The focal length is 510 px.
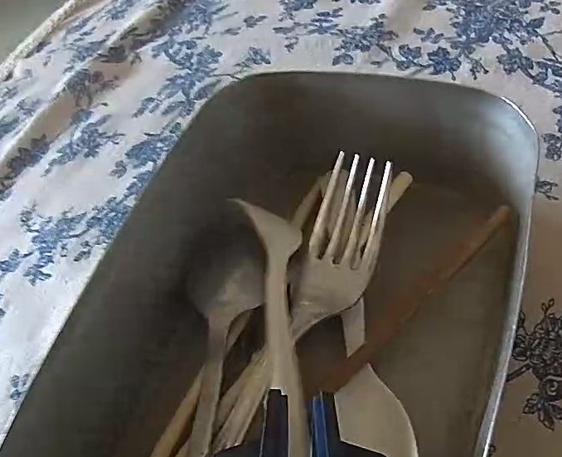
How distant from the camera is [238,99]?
0.648ft

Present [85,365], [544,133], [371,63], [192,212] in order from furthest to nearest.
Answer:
[371,63] → [544,133] → [192,212] → [85,365]

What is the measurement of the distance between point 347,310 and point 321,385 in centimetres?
2.8

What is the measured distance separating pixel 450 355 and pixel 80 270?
0.167 m

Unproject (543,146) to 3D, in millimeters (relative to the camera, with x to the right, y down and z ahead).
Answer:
(120, -40, 212)

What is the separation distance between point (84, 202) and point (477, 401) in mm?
213

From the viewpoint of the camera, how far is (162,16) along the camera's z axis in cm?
38.7

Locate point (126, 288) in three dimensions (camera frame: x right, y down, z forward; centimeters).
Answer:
(-5.1, 1.9, 16.3)

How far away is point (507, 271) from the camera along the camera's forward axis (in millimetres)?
172

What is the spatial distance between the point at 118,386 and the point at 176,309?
3.9 cm

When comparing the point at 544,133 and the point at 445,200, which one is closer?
the point at 445,200

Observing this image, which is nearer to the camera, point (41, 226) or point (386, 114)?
point (386, 114)

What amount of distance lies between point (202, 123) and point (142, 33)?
0.756 feet

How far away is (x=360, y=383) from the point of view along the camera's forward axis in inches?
6.16

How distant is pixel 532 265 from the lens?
0.579 ft

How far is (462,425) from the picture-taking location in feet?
0.475

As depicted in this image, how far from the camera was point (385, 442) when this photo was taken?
14.0cm

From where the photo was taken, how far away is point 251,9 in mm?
359

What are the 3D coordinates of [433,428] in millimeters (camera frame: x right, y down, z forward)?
(48, 62, 147)

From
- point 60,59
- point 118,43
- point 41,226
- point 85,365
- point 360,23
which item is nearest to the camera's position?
point 85,365

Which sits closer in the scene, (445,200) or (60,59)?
(445,200)

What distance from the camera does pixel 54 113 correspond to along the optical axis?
32.5cm

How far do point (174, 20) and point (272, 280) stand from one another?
0.972 ft
